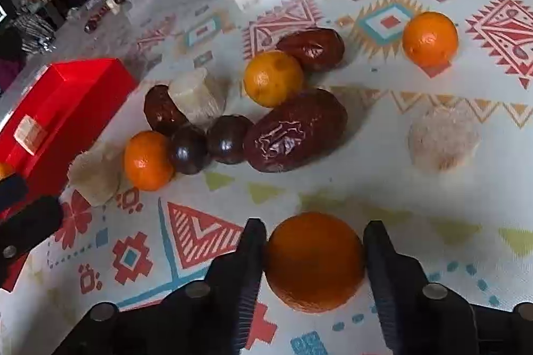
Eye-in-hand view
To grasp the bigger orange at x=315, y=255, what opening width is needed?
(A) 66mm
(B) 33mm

B

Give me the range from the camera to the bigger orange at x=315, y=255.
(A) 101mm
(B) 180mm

A

